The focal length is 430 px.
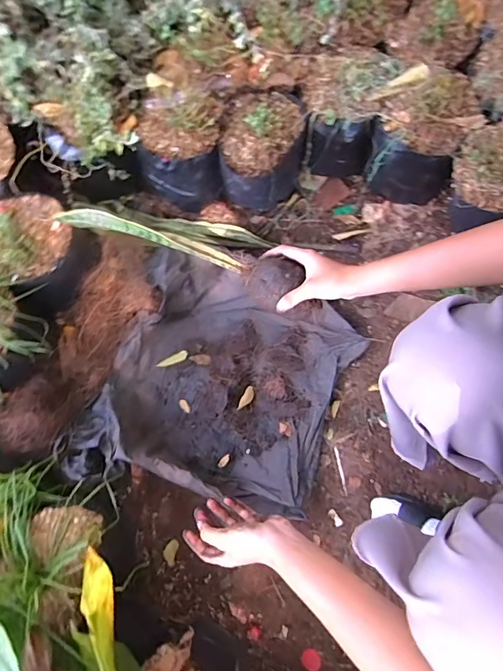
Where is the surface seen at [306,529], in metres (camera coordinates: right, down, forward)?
(0.089, 0.319, 0.713)

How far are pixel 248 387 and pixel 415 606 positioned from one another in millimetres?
466

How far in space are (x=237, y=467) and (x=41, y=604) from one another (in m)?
0.325

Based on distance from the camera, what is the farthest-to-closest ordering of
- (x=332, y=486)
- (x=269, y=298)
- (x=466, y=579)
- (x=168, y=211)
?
(x=168, y=211), (x=332, y=486), (x=269, y=298), (x=466, y=579)

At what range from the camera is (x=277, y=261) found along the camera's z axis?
575mm

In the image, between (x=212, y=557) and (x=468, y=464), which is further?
(x=212, y=557)

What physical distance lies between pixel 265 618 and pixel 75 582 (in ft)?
1.025

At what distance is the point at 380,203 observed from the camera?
0.794 meters

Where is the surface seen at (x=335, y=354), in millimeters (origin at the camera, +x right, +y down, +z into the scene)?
(146, 33, 750)

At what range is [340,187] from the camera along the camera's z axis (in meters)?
0.817

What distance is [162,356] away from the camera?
30.73 inches

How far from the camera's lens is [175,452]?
2.366ft

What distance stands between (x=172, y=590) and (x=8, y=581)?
0.276m

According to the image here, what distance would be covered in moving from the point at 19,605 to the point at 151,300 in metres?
0.454

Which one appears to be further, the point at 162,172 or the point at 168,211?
the point at 168,211

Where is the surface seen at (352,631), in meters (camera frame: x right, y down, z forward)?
(0.091, 0.267, 0.394)

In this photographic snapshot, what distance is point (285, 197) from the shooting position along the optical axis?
2.651 feet

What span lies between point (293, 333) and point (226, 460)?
0.246 m

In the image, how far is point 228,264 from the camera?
1.946 ft

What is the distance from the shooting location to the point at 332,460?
0.724 m

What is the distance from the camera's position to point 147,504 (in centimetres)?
71.3

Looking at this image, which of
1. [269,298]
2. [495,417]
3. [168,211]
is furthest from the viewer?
[168,211]

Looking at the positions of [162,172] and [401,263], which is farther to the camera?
[162,172]
